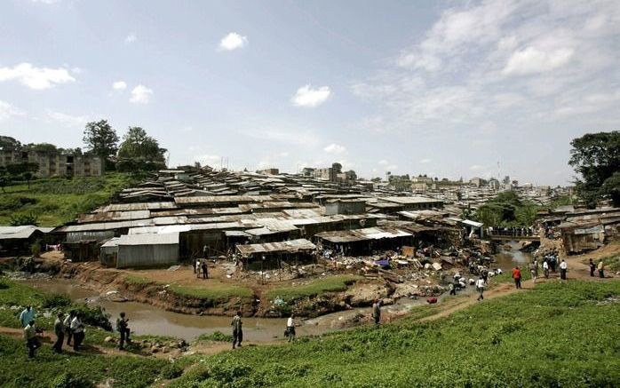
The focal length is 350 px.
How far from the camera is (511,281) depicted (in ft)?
80.7

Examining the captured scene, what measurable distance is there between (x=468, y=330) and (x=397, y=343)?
3168mm

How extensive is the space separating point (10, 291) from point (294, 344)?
1792 cm

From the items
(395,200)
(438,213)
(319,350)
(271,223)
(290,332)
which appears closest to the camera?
(319,350)

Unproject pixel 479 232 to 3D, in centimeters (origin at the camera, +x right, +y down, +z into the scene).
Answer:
(2339, 528, 4822)

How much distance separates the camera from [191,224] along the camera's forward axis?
3694cm

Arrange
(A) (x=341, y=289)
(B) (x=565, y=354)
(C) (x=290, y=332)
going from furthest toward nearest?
(A) (x=341, y=289)
(C) (x=290, y=332)
(B) (x=565, y=354)

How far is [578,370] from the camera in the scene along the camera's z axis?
9555 mm

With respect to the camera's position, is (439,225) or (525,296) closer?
(525,296)

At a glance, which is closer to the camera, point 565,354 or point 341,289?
point 565,354

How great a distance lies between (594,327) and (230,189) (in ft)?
215

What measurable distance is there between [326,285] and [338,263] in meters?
7.21

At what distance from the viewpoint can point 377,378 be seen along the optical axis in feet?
32.1

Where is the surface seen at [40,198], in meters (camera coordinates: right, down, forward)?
(-43.16, 0.71, 55.84)

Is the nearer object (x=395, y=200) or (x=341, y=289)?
(x=341, y=289)

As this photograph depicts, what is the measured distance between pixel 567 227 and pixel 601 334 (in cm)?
2598

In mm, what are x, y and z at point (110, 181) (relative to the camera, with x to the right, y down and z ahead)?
(-41878, -2612, 73250)

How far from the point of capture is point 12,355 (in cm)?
1227

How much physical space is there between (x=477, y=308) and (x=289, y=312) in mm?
10846

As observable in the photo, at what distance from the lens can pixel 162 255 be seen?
3081 centimetres

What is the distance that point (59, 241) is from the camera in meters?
37.1

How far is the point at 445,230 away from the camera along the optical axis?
41.7 m

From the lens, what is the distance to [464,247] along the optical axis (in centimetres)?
4197
